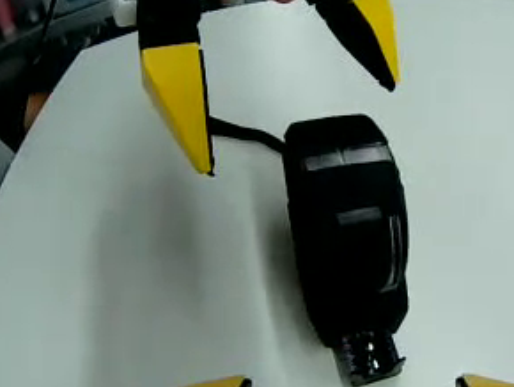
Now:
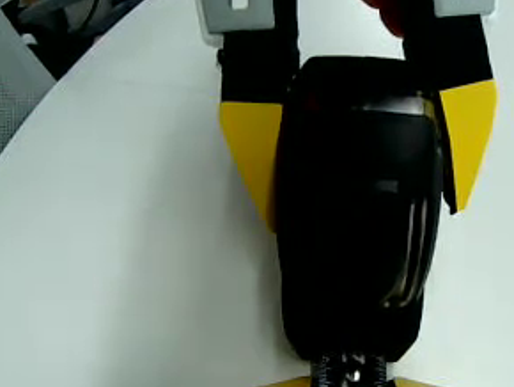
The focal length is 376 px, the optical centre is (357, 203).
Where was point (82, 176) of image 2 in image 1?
[73, 239]
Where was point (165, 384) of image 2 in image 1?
out of view
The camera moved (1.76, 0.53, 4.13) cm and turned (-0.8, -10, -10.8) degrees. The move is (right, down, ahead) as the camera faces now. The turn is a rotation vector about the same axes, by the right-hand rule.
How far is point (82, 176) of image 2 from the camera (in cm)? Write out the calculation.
Match in image 1: (73, 239)
Lens distortion: too large to triangulate
Depth ≈ 19.2 cm
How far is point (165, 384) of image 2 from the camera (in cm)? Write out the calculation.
Match in image 1: out of view, so can't triangulate
Depth ≈ 12.0 cm
